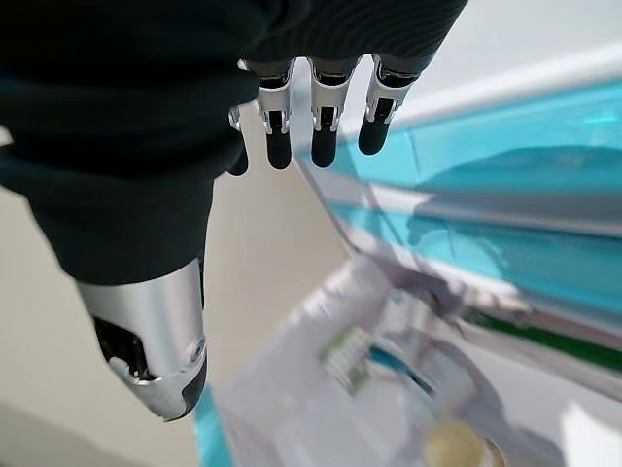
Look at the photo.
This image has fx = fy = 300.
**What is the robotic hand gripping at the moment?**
It doesn't appear to be gripping anything.

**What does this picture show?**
A robotic hand with metallic, black-tipped fingers and a dark covering hangs above a blurry white container with several small items in it, next to translucent blue panels.

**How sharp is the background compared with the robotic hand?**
The background is blurry, while the hand's fingers are in clearer focus.

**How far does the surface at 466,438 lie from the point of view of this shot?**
217mm

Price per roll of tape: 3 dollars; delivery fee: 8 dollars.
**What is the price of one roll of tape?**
One roll of tape costs 3 dollars.

